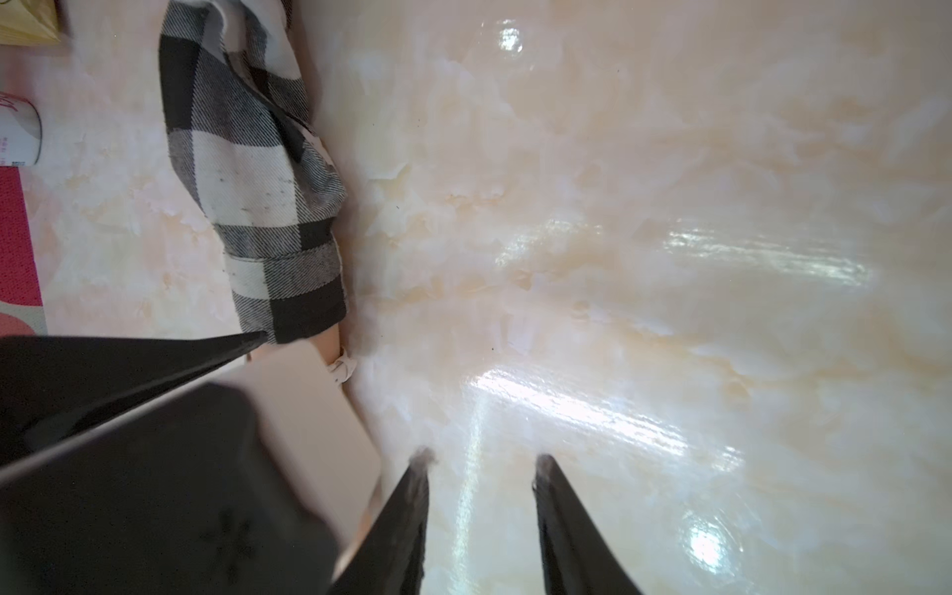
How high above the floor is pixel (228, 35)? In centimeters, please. about 4.6 cm
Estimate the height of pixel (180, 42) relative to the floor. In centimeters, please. about 5.4 cm
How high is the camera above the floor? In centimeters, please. about 15.1 cm
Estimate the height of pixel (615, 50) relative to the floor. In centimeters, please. about 0.0 cm
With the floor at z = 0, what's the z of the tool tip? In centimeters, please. about 7.2 cm
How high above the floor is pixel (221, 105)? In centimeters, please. about 4.8 cm
